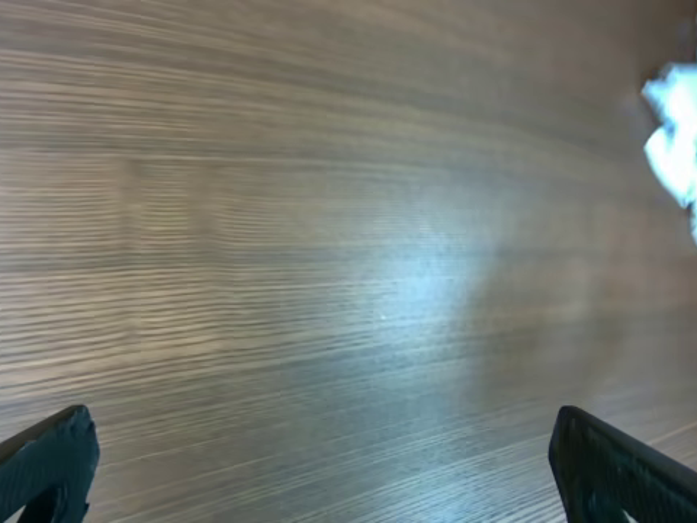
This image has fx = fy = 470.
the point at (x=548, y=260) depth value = 376 millimeters
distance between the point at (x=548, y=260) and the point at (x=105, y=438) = 326 millimeters
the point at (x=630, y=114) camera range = 477 millimeters
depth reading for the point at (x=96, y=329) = 198 millimeters
